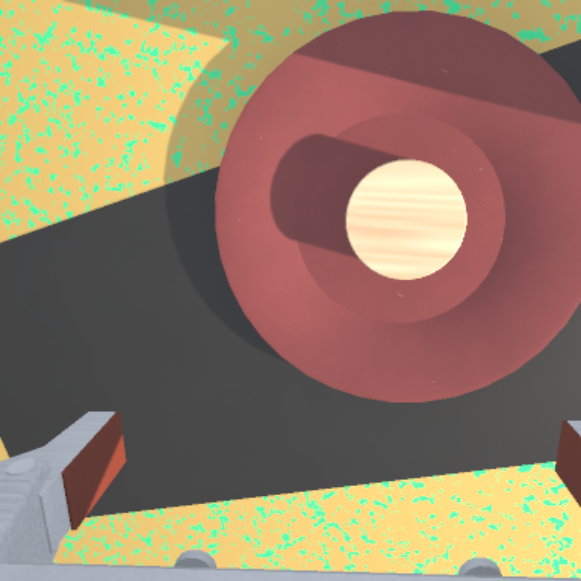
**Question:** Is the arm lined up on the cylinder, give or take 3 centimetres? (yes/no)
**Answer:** no

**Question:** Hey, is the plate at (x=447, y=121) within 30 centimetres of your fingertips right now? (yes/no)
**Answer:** yes

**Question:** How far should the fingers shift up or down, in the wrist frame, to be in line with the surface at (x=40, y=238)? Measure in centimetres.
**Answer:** 1.9 centimetres up

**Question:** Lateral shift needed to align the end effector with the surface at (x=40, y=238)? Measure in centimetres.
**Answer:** 18.7 centimetres left

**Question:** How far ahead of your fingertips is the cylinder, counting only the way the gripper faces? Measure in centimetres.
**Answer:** 11.3 centimetres

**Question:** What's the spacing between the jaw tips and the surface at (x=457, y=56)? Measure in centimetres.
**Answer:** 17.4 centimetres

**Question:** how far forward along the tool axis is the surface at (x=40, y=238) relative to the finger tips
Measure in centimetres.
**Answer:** 18.3 centimetres

